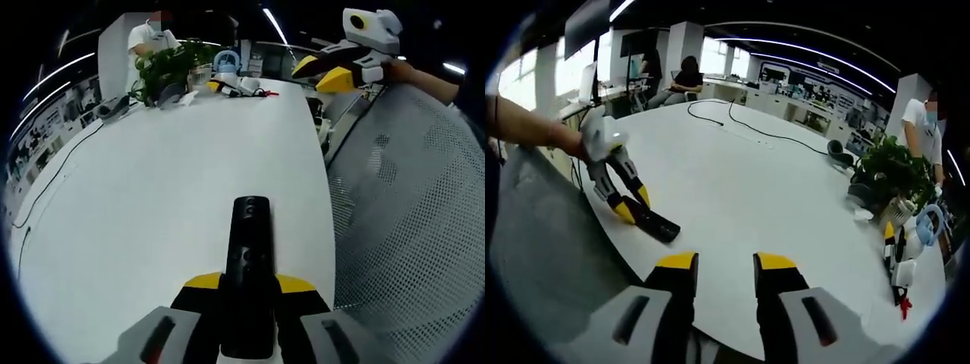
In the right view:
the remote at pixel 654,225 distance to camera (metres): 0.25
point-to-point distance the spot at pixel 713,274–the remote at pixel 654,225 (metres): 0.13
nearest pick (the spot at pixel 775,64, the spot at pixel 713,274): spot at pixel 713,274
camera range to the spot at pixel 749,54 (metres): 5.25
